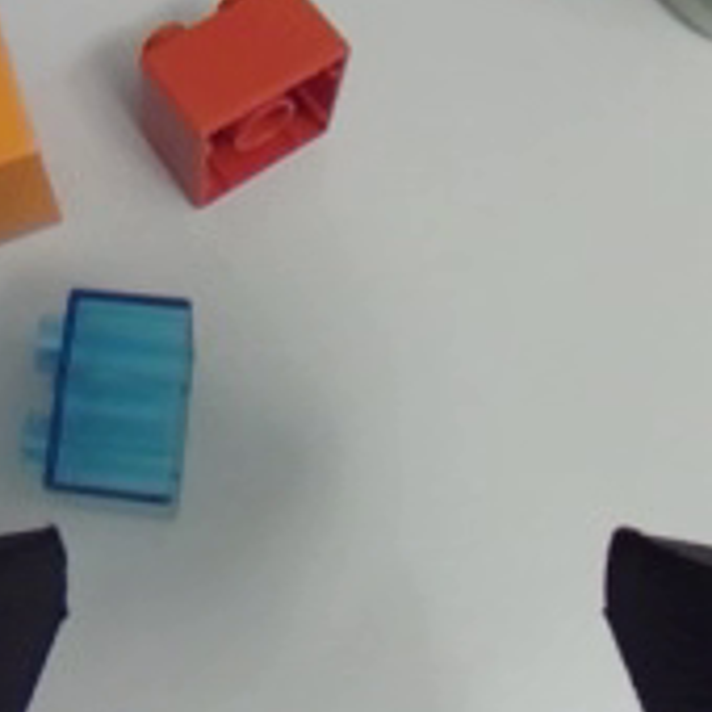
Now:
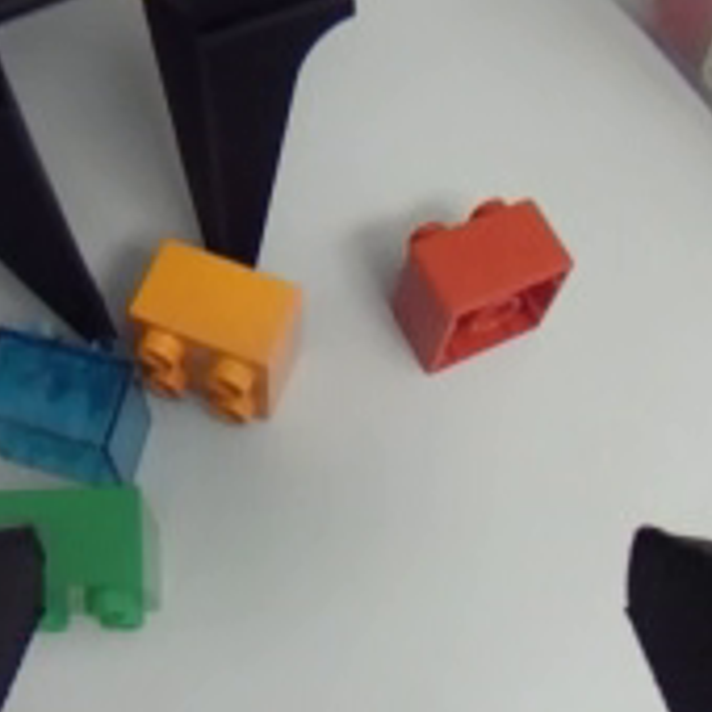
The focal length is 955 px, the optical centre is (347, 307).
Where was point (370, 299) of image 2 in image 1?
[119, 129]
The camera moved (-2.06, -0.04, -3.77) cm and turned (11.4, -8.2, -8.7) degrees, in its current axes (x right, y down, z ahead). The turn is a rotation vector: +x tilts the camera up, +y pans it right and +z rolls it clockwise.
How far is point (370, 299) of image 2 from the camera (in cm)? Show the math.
Same point in image 1: (119, 129)
Lens distortion: too large to triangulate
Depth ≈ 23.1 cm
